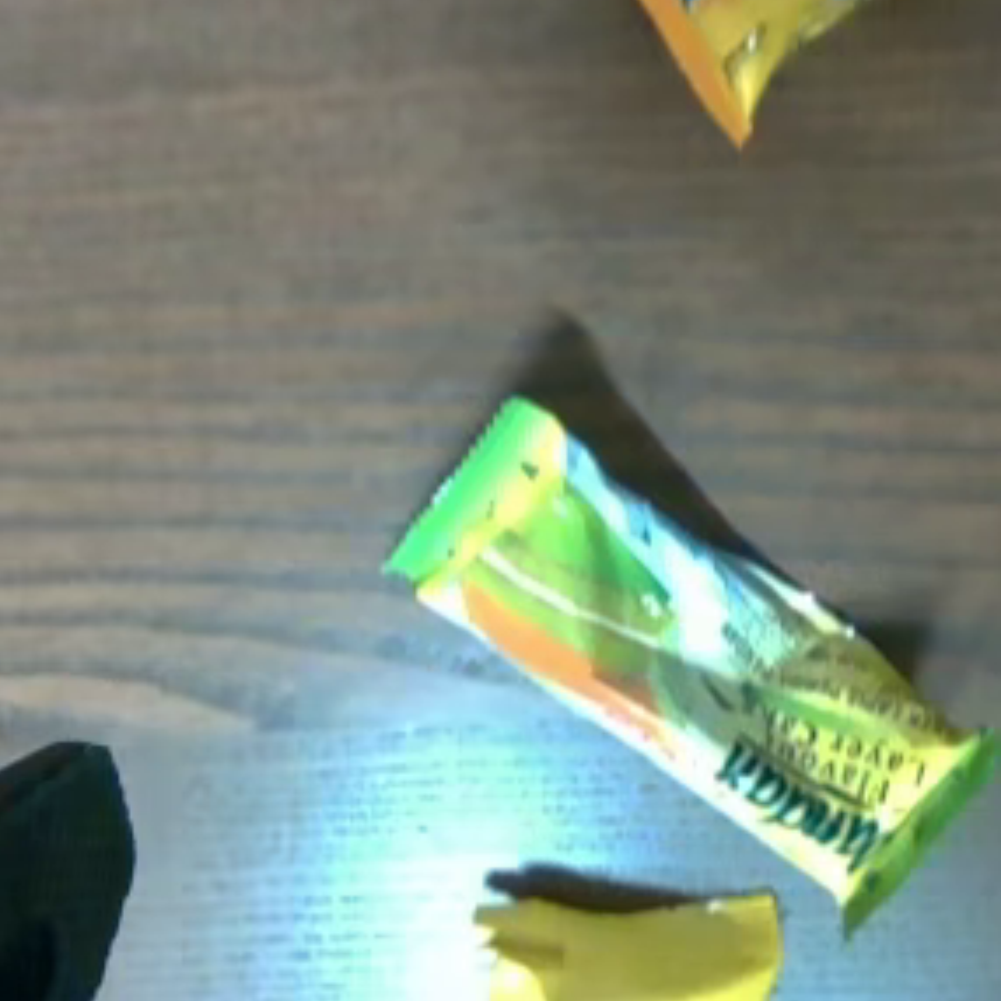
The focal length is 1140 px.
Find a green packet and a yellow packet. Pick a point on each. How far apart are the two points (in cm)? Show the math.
Green packet: at (680, 645), depth ≈ 22.7 cm
Yellow packet: at (666, 971), depth ≈ 23.2 cm
Difference in the image plane ≈ 6.8 cm
Depth difference = 23.2 - 22.7 = 0.5 cm
Total distance = sqrt(difference in the image plane^2 + depth difference^2) = sqrt(6.8^2 + 0.5^2) = 6.8 cm
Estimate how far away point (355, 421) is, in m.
0.248
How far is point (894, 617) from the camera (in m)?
0.245
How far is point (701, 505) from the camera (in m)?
0.246
